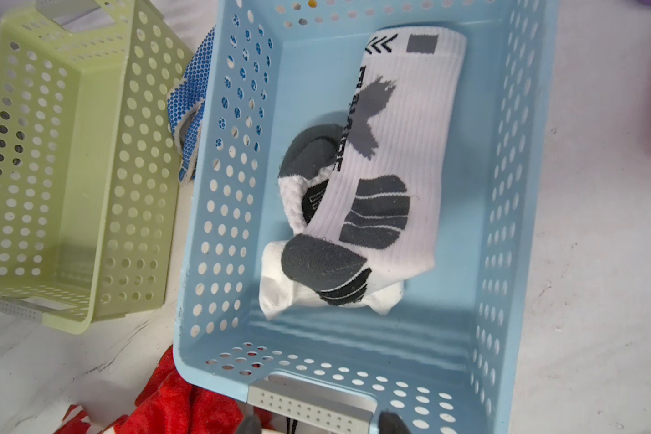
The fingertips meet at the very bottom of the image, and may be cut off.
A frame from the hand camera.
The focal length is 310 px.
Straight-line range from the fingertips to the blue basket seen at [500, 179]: 0.185 metres.
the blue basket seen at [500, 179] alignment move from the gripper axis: Right: 0.117 metres, up: 0.040 metres.
